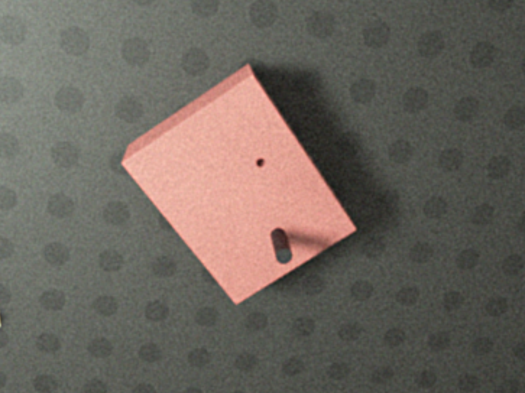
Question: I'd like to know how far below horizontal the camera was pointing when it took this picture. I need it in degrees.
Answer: 66

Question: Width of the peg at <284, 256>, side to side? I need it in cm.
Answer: 0.9

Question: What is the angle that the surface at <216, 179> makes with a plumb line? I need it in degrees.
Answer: 90

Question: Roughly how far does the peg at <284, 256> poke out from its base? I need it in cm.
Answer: 2.5

